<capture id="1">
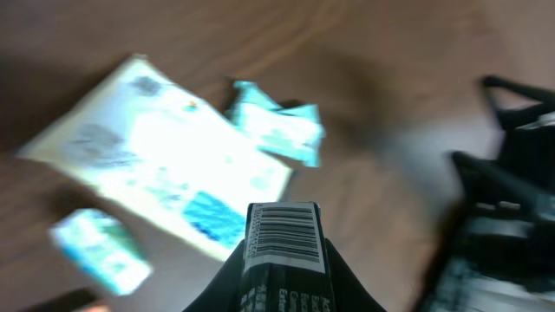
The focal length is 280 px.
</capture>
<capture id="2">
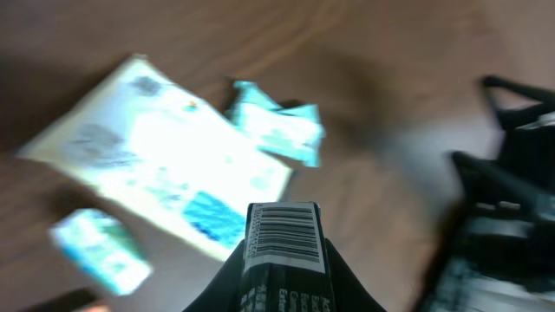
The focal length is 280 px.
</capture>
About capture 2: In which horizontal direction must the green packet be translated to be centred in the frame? Right.
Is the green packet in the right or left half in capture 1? Left.
